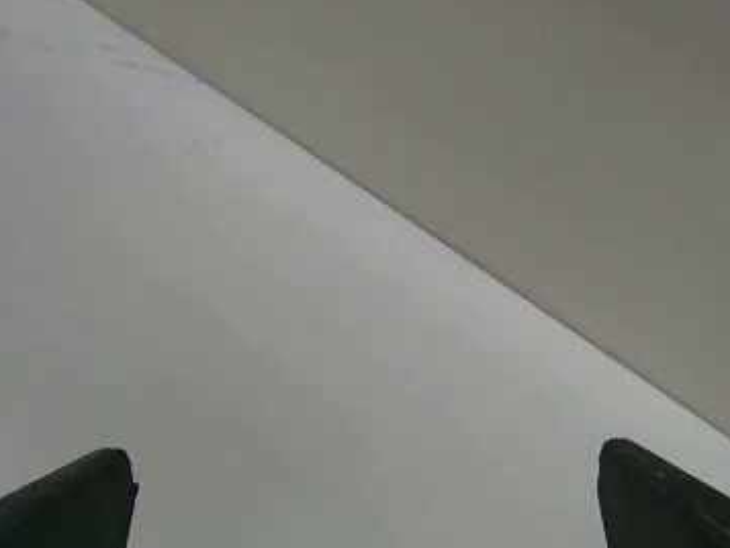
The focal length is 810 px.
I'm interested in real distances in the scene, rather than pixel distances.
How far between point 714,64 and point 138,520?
414 mm

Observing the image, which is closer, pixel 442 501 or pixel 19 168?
pixel 442 501

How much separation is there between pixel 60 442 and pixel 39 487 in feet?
1.186

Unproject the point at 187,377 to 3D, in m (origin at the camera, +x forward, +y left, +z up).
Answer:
(0.504, 0.111, -0.065)

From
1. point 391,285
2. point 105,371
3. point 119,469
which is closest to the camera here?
point 119,469

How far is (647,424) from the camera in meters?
0.587

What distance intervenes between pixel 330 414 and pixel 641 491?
0.406m

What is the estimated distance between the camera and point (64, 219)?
21.91 inches

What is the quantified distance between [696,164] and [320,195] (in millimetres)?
278

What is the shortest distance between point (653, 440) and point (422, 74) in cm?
31.2

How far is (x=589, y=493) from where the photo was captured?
533mm

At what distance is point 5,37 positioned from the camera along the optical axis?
25.67 inches

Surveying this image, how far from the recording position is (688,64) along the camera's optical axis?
475 mm

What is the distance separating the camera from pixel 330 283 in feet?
1.927

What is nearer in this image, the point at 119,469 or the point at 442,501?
the point at 119,469

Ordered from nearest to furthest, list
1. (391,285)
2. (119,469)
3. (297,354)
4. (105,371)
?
(119,469)
(105,371)
(297,354)
(391,285)

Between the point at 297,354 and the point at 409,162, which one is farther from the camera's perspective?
the point at 409,162

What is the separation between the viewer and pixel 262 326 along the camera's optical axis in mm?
546

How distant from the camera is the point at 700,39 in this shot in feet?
1.524

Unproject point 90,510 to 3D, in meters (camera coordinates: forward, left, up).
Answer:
(0.128, 0.044, -0.038)

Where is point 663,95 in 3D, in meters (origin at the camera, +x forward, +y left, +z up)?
(0.492, -0.180, 0.107)

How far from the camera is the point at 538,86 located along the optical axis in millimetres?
534

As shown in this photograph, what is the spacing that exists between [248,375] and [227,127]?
231 millimetres
